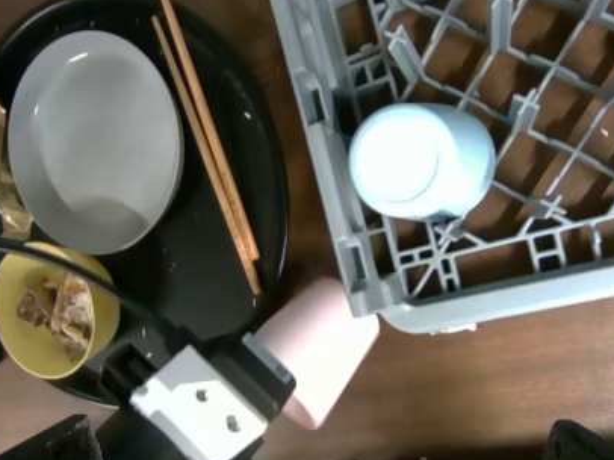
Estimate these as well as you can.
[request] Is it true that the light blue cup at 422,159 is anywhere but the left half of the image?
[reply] yes
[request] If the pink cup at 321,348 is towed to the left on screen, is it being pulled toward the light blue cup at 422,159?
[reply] no
